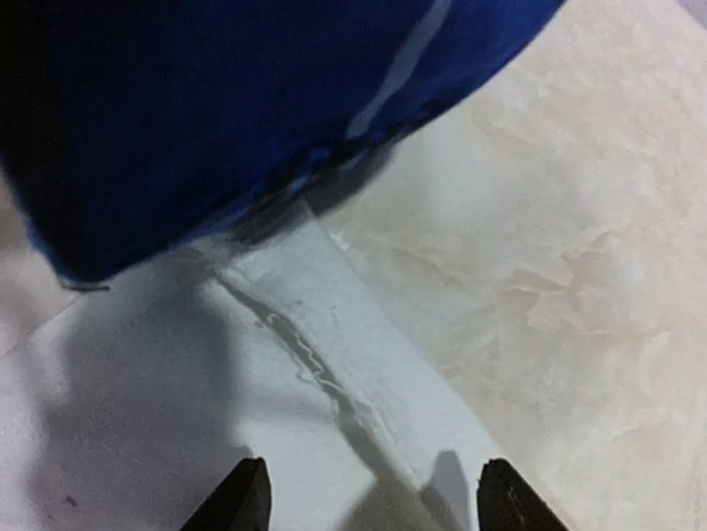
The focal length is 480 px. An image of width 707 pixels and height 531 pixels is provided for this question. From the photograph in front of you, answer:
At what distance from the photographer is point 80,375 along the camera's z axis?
105 mm

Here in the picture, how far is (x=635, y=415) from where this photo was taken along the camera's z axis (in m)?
0.15

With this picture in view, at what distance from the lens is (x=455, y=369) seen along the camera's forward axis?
0.13 metres

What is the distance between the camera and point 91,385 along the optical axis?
105mm

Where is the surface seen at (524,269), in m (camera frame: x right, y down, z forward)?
(0.053, 0.001, 0.144)

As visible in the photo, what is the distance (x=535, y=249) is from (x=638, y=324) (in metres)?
0.05

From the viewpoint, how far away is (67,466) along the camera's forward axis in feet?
0.33

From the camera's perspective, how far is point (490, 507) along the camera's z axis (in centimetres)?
8.6

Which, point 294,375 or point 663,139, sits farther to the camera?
point 663,139

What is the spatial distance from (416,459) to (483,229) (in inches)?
2.76

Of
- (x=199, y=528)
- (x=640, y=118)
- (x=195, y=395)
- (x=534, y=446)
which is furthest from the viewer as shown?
(x=640, y=118)

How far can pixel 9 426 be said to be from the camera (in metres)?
0.10

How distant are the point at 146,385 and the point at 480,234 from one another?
0.10 metres

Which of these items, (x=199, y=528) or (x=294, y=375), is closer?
(x=199, y=528)

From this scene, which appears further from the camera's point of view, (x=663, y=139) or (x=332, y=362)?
(x=663, y=139)

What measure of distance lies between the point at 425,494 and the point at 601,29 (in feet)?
0.67

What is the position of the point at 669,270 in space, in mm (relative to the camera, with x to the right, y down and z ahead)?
(125, 4, 164)

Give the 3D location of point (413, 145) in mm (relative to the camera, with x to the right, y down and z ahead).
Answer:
(18, -36, 141)

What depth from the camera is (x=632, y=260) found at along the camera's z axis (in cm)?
15.8

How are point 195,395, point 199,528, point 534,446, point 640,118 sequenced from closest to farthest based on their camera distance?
point 199,528, point 195,395, point 534,446, point 640,118

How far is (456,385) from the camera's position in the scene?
13.1cm

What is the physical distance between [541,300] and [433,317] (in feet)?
0.13

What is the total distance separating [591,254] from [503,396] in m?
0.06
